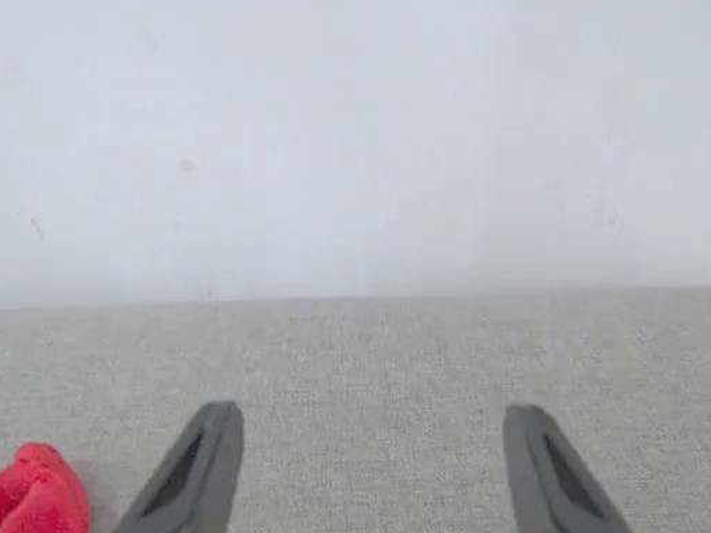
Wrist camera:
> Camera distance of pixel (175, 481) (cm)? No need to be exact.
Approximately 9cm.
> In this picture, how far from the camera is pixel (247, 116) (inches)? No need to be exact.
Approximately 19in.
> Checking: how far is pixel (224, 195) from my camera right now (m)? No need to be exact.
Roughly 0.52m from the viewpoint.
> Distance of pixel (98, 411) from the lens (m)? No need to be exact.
It's about 0.34m away.
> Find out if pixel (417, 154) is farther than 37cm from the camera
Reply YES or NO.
YES
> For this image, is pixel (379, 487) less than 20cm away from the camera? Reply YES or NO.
NO
